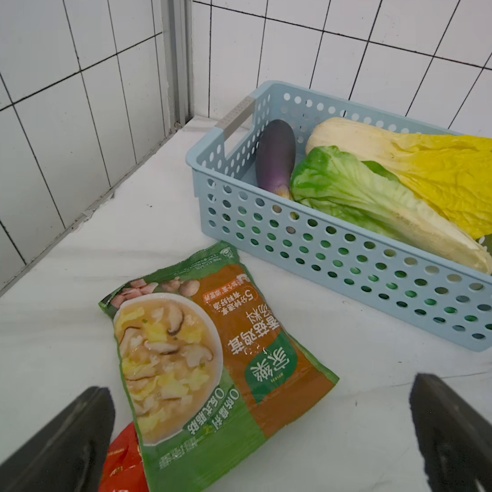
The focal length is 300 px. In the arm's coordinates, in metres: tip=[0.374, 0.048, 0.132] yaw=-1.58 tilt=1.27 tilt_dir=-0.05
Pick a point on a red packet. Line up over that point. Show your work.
Red packet: pixel (124, 458)
Where the gripper would land: (221, 462)
Error right in the picture ≈ -0.052 m
Error up in the picture ≈ 0.001 m
Picture right, in the arm's axes = (cos(yaw), sin(yaw)) = (cos(-1.58), sin(-1.58)) = (-0.009, -1.000)
Picture up, in the arm's axes = (-sin(yaw), cos(yaw)) = (1.000, -0.009)
Move = error right × picture right + error up × picture up = -0.052 × (-0.009, -1.000) + 0.001 × (1.000, -0.009) = (0.001, 0.052) m
New position = tip + move = (0.374, 0.048) + (0.001, 0.052) = (0.375, 0.100) m
Length of the move = √(0.001² + 0.052²) = 0.052 m
Lined up before the move (within 0.02 m)? 0.052 ≥ 0.02, so no
